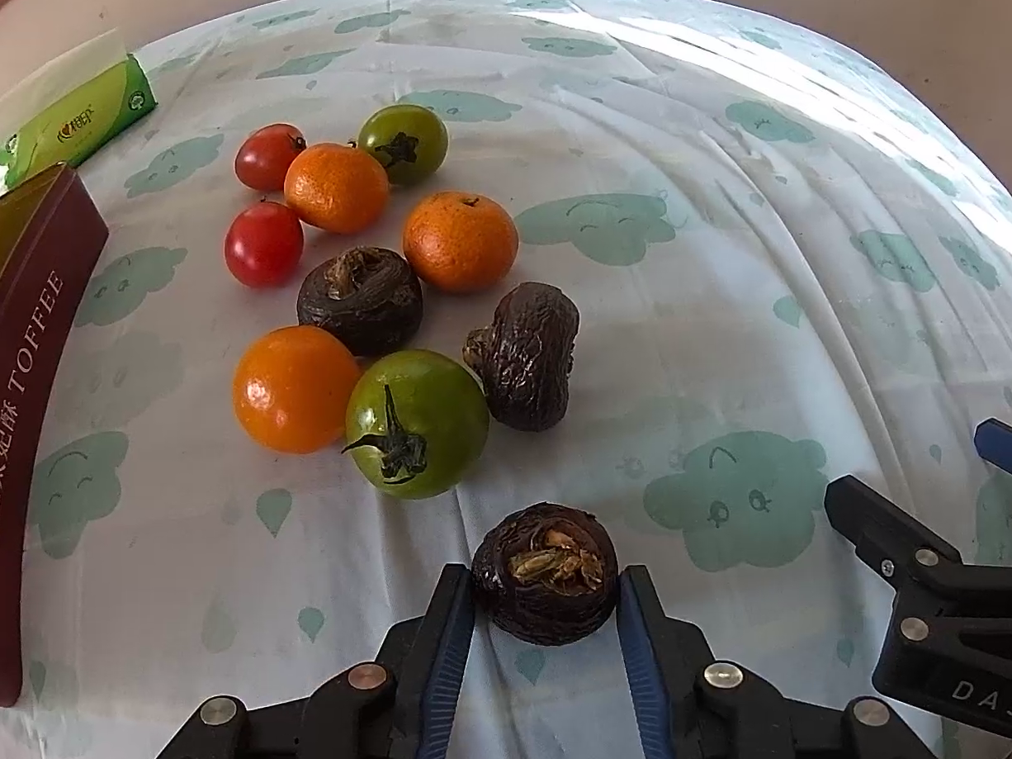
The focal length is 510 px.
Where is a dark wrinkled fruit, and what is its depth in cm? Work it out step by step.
Position in the image: (547, 568)
Endpoints: (473, 574), (617, 574)
Span in the image = 617 - 473 = 144 px
Real span ≈ 3.3 cm
Distance from the camera = focal length * real span / span in the image = 510 * 3.3 / 144 = 11.7 cm
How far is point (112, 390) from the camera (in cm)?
13.7
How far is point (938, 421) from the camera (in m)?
0.170
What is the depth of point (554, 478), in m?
0.143
